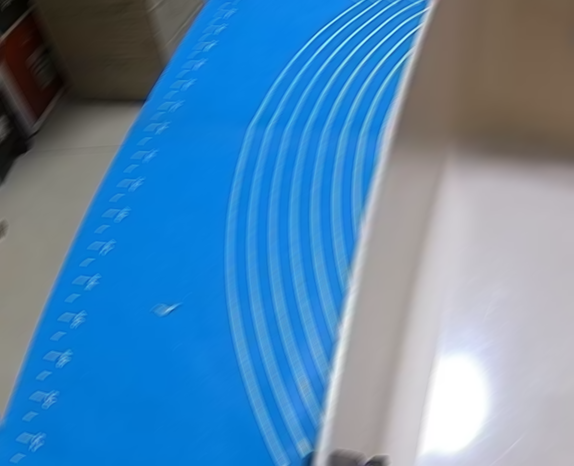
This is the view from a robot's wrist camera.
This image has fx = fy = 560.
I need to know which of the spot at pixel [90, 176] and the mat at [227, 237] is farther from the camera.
the spot at pixel [90, 176]
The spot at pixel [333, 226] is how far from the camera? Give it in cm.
25.7 centimetres
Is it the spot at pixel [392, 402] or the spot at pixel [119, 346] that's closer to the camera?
the spot at pixel [392, 402]
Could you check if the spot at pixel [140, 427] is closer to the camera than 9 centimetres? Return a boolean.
false
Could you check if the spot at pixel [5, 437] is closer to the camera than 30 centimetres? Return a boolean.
true
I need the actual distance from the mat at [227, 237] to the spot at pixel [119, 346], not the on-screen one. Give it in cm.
7.1 centimetres
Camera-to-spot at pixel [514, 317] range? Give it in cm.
21.9 centimetres
